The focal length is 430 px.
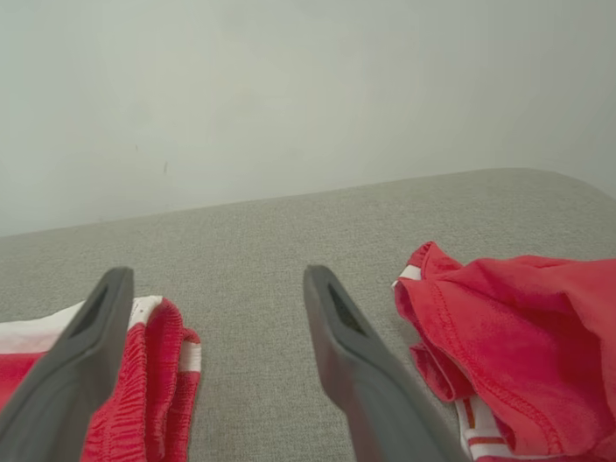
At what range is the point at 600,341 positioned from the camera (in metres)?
0.169

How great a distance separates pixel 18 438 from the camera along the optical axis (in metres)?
0.057

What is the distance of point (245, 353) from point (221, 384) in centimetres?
2.4

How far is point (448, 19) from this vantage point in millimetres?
490

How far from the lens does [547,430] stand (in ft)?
0.535

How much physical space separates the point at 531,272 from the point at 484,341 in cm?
3.7

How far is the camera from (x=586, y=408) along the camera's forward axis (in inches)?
6.81

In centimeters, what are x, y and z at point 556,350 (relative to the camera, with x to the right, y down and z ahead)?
(10.4, 5.1, 20.0)

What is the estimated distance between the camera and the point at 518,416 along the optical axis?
0.167m

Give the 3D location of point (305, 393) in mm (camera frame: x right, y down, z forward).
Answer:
(-2, 81, 216)

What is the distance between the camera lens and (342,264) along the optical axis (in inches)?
12.03

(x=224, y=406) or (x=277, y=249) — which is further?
(x=277, y=249)

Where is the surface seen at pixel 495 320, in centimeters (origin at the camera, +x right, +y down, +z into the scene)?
(8.4, 4.1, 21.2)

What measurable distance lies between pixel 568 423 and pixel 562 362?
3.5 cm

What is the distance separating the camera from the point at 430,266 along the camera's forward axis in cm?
26.0

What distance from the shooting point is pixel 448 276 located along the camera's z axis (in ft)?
0.807

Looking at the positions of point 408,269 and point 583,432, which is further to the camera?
point 408,269

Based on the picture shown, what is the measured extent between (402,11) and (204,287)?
0.379 metres
